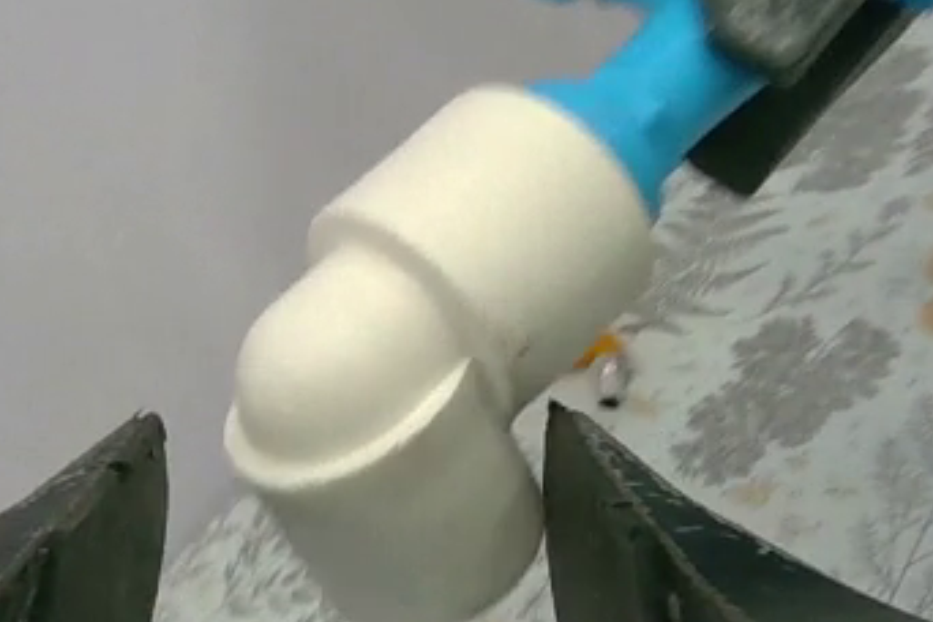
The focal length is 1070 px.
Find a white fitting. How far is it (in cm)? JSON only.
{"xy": [473, 263], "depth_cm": 12.6}
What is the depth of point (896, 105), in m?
0.691
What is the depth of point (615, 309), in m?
0.138
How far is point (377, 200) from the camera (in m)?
0.131
